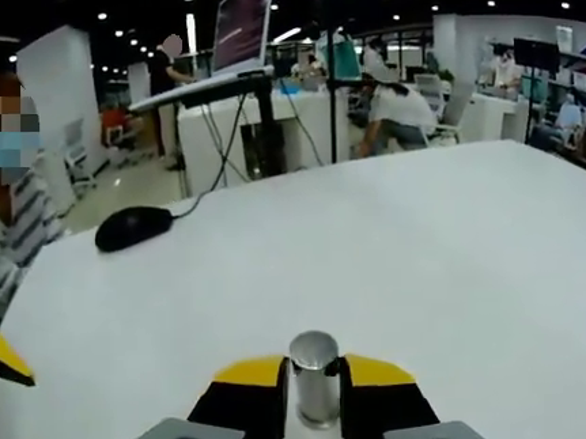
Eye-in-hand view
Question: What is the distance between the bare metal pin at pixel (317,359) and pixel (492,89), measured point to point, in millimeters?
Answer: 4596

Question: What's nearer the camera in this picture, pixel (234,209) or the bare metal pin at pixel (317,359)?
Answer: bare metal pin at pixel (317,359)

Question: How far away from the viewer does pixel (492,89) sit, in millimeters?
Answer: 3121

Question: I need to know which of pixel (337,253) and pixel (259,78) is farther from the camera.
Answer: pixel (259,78)

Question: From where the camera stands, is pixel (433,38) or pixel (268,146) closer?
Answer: pixel (268,146)

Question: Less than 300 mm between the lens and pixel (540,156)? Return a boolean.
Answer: False

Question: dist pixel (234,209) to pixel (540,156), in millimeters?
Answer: 765

